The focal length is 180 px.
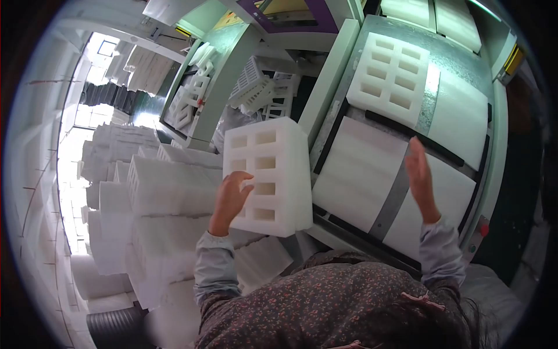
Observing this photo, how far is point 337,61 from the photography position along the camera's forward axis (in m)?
0.542

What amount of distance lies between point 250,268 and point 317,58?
5.658 feet

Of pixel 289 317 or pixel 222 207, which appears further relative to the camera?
pixel 222 207

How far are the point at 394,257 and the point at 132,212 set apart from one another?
129.4cm

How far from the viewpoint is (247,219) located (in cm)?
49.2

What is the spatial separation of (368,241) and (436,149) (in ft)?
1.225

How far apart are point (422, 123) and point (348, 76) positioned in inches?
12.43

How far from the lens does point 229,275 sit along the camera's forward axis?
35.0 centimetres

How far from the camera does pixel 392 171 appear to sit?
1.537 ft

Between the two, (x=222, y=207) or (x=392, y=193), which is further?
(x=392, y=193)

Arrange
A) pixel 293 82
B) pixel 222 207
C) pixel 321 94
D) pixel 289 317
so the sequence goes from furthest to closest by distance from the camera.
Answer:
pixel 293 82, pixel 321 94, pixel 222 207, pixel 289 317

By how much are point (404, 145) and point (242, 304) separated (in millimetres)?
584

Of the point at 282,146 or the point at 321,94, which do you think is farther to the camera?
the point at 321,94

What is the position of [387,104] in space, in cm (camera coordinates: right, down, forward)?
(31.3, -22.7, 43.6)

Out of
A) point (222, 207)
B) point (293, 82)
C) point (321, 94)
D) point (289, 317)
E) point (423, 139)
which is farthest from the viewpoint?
point (293, 82)

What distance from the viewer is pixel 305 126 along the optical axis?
23.86 inches

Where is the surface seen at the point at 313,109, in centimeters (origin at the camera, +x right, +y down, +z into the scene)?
(10.8, -24.9, 59.4)

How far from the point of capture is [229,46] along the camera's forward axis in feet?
2.904

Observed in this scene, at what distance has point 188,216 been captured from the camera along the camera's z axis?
109.9cm

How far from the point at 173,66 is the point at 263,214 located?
16.739 ft

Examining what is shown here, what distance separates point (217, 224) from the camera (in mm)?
360

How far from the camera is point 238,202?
15.28 inches

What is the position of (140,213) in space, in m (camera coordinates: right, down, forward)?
(-0.836, 0.193, 0.794)
